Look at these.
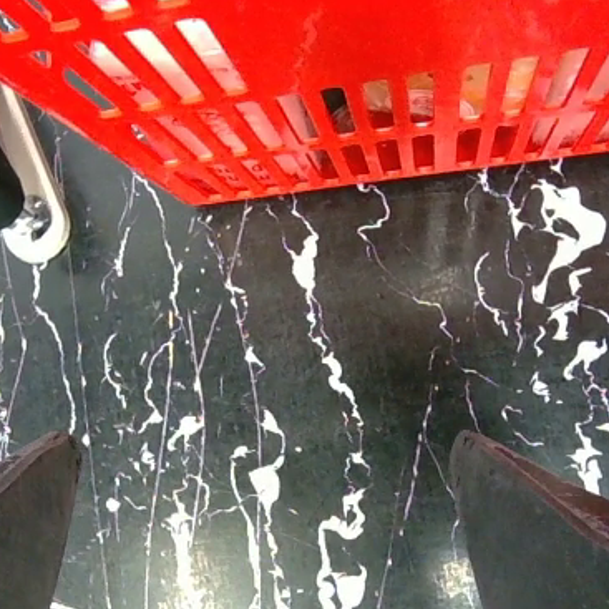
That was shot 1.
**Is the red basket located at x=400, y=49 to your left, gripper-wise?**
Nope

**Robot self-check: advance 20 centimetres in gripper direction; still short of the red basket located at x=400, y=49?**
Nope

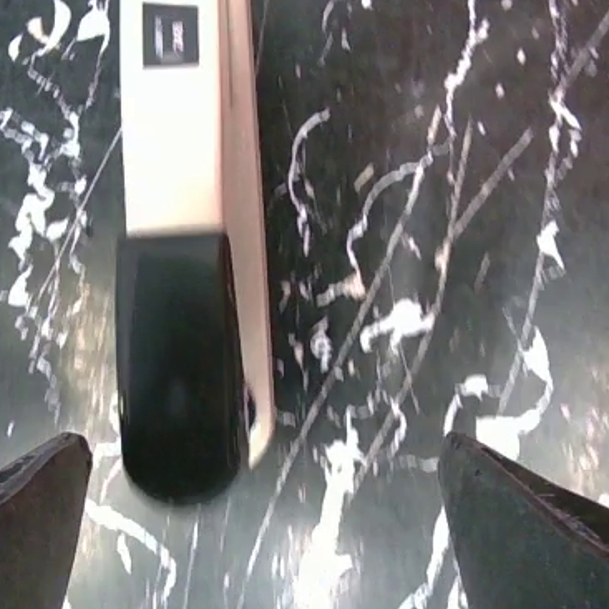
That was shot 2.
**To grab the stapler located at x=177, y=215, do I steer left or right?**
The answer is left.

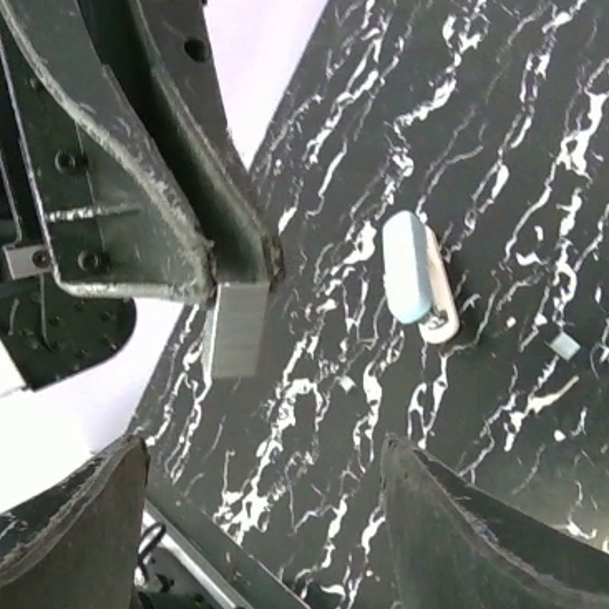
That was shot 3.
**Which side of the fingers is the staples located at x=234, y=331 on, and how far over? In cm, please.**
Approximately 0.7 centimetres to the left.

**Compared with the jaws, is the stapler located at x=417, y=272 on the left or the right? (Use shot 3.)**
Right for the stapler located at x=417, y=272.

